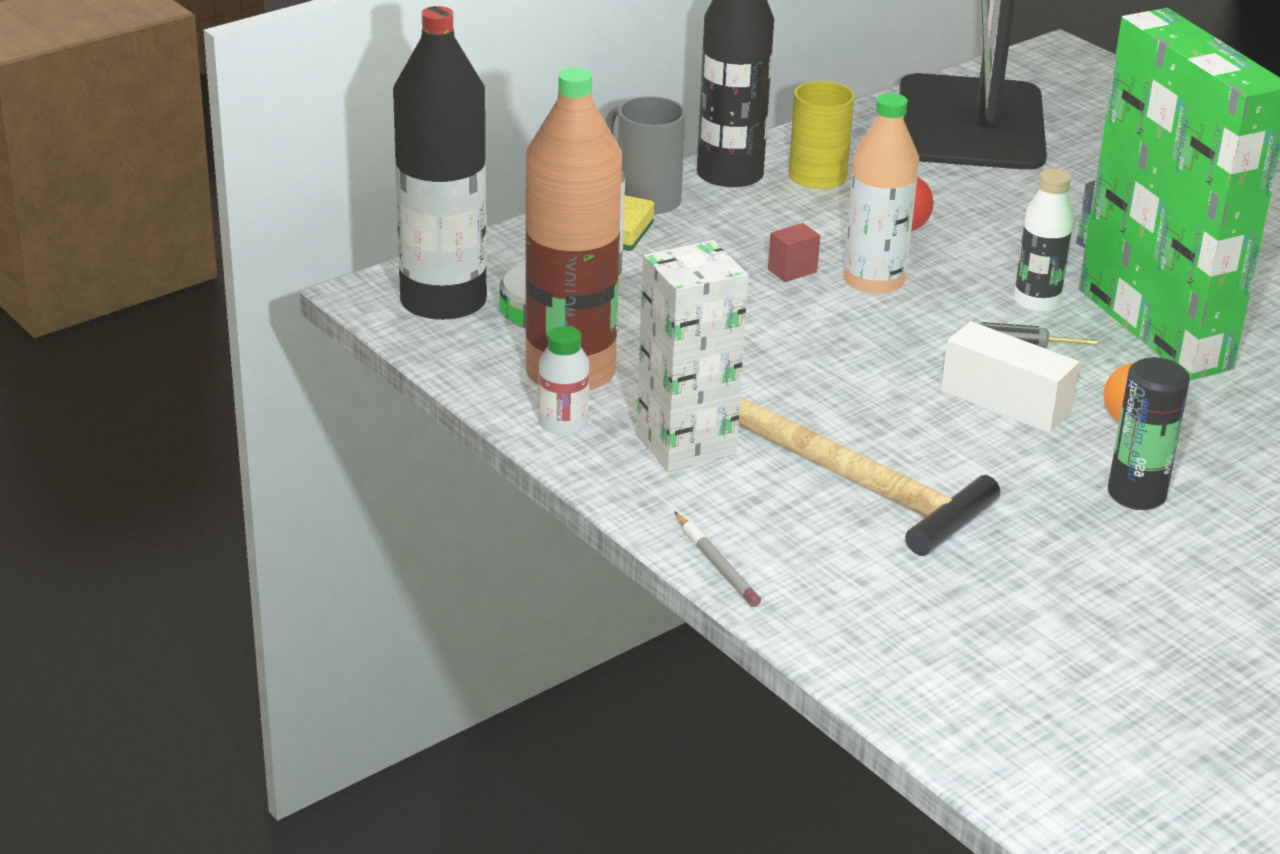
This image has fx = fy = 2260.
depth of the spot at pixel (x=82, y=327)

3.79 m

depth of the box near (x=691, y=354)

1.99 m

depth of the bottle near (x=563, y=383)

2.07 m

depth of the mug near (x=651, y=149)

2.41 m

